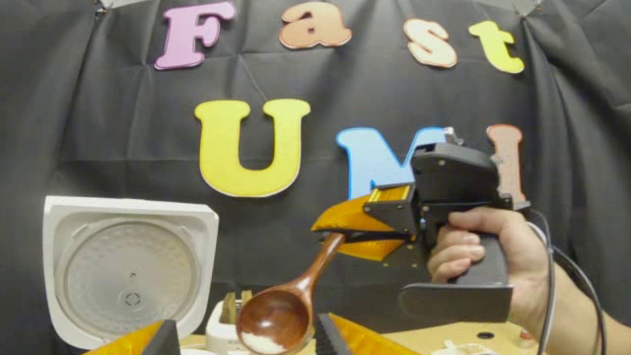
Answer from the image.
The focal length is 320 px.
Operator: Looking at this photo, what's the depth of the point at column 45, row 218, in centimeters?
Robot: approximately 24.8 centimeters
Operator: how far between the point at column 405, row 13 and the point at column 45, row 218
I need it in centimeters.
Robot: approximately 135.0 centimeters
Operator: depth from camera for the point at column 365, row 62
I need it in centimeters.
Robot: approximately 101.7 centimeters
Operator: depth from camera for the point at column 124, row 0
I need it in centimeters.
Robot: approximately 174.7 centimeters
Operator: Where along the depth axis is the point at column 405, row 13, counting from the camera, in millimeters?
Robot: approximately 1089 millimeters
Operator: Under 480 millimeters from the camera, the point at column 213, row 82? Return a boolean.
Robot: false
